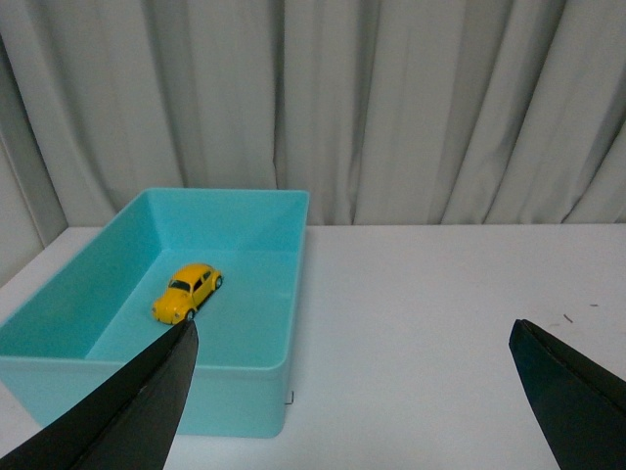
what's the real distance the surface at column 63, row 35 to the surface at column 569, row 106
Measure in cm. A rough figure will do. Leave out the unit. 69
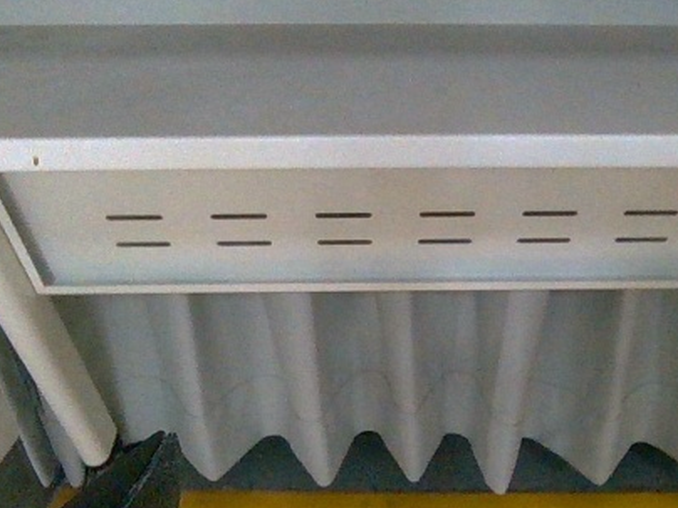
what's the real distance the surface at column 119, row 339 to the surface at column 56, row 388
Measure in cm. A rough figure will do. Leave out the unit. 10
